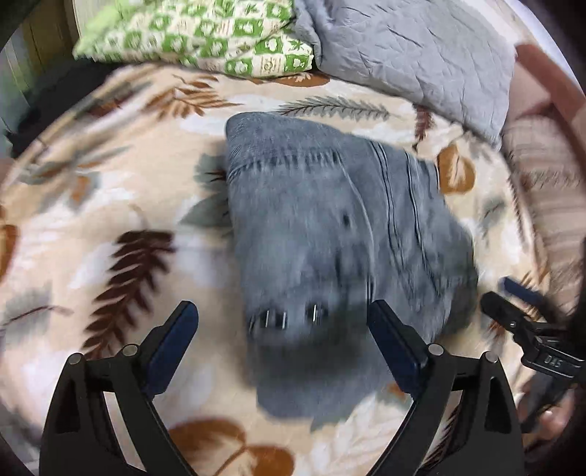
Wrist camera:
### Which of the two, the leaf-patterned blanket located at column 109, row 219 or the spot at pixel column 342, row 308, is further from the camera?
The leaf-patterned blanket located at column 109, row 219.

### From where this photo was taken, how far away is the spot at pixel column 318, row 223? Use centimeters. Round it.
12 cm.

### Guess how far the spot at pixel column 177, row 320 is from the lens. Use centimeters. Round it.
9 cm.

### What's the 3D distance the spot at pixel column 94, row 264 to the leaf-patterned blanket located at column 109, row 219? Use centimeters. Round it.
5 cm.

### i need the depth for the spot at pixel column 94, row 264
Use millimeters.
154 mm.

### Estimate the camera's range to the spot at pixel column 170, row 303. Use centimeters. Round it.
16 cm.

